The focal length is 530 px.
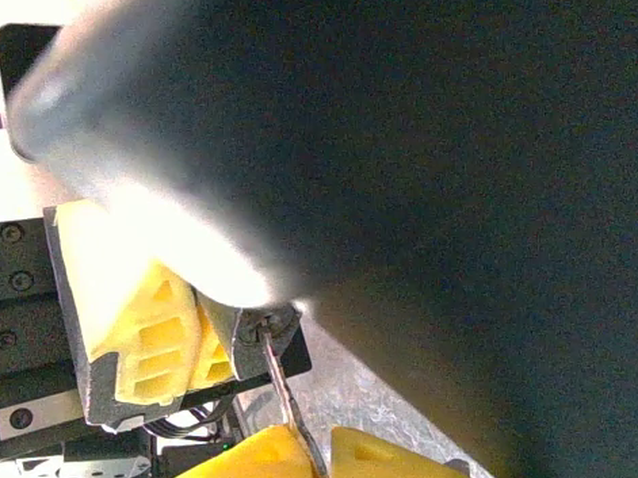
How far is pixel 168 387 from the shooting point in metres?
0.13

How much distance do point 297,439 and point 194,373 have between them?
0.173 ft

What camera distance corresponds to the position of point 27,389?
0.15 metres

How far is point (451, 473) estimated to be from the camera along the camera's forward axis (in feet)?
0.24

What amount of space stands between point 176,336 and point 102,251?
24 millimetres

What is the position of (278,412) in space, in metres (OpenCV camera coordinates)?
(-0.030, 0.130, 0.393)

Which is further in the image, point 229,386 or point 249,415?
point 249,415

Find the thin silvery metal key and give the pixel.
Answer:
(286,393)

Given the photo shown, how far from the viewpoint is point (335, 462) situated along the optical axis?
75mm

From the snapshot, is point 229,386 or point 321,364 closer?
point 229,386

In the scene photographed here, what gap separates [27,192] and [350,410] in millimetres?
509

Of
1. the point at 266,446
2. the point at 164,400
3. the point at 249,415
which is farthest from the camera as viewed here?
the point at 249,415

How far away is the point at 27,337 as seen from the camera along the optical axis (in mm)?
153

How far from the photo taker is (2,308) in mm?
152

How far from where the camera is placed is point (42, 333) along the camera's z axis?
0.509ft

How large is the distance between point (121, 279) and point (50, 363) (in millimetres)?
69

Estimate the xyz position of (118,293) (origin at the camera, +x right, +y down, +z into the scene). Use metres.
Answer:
(-0.040, 0.011, 0.106)

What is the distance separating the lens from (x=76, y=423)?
156 mm
